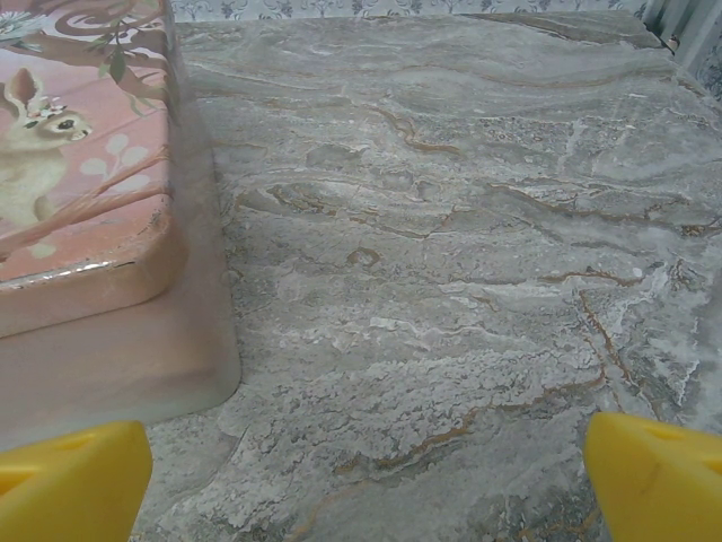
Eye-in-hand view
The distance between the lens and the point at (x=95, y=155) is 11.6 centimeters.
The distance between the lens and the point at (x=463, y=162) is 24.8 centimeters.
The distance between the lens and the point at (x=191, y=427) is 15.8 centimeters.
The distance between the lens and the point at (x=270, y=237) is 21.4 centimeters.
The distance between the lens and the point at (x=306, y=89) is 29.8 centimeters.
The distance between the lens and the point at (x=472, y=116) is 27.5 centimeters.
